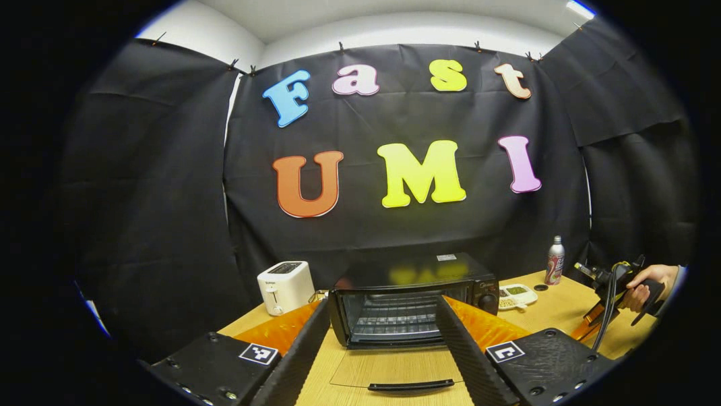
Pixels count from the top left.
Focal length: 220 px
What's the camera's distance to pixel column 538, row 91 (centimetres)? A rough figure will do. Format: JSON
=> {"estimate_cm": 70}
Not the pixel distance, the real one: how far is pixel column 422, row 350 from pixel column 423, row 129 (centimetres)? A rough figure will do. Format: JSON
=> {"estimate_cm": 87}
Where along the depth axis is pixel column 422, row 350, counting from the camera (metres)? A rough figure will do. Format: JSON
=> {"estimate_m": 0.32}
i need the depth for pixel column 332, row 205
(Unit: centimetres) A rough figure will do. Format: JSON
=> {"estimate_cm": 81}
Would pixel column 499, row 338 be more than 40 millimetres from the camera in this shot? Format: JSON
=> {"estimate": true}
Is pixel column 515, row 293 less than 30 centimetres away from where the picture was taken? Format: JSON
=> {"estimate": false}
